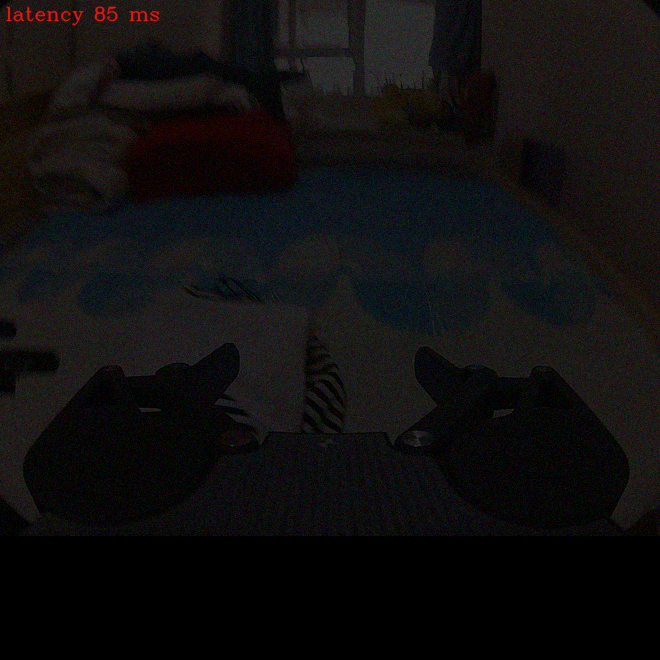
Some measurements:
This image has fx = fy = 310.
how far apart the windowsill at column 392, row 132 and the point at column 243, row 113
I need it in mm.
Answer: ~715 mm
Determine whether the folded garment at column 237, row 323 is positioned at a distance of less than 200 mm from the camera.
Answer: No
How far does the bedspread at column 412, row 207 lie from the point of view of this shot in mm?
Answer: ~874 mm
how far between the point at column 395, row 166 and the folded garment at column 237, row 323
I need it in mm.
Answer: ~1125 mm
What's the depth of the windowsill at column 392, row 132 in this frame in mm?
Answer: ~1326 mm
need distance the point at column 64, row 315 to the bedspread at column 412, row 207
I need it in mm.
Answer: ~947 mm
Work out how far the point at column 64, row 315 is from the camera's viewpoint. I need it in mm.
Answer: ~472 mm
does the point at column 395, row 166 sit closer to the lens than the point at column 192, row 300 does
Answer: No
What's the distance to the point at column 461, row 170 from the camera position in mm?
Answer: ~1260 mm
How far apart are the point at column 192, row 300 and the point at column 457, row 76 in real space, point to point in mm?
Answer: ~1951 mm
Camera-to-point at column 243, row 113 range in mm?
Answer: ~953 mm
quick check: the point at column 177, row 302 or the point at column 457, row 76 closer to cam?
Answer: The point at column 177, row 302
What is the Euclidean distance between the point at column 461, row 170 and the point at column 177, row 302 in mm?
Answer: ~1309 mm
